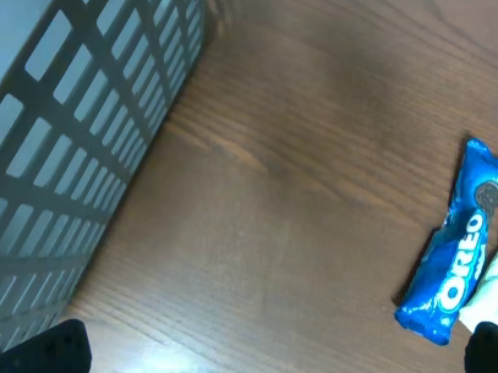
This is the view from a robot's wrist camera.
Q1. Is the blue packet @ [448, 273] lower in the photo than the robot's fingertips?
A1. Nope.

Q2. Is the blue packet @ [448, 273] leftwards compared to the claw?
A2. Nope.

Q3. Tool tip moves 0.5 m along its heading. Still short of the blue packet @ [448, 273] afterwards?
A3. Nope.

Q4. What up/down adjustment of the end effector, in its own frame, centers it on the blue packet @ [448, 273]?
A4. 0.133 m down.

